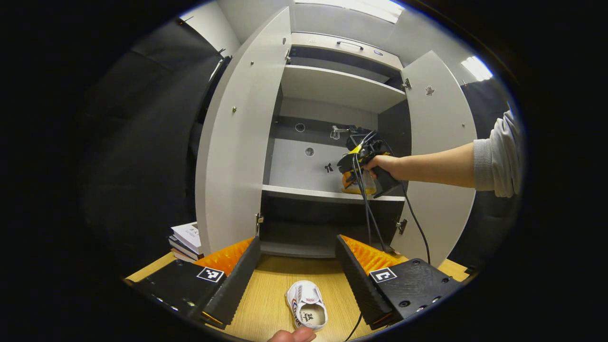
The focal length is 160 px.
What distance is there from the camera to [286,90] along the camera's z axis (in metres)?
0.542

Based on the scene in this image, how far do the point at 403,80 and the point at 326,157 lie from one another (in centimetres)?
51.9

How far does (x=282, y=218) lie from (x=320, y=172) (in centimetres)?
28.2

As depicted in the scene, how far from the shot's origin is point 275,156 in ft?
2.107

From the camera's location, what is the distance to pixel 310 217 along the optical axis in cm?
63.0

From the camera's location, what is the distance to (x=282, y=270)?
0.401 meters

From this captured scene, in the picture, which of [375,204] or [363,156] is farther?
[375,204]

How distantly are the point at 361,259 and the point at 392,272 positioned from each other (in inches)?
1.38

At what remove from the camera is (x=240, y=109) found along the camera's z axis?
0.175 m

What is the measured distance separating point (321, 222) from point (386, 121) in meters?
0.581

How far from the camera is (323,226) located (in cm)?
57.7

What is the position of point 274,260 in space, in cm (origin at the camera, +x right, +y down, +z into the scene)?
(-9.9, 35.5, 45.3)

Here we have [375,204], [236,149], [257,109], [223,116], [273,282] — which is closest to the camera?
[223,116]

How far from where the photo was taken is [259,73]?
0.648 ft

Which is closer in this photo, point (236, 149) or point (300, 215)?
point (236, 149)

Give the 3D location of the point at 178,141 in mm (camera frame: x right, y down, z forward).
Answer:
(-669, -194, 598)

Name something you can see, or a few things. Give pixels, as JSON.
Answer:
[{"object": "table", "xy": [266, 298]}]

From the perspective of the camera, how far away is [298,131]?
24.80 inches
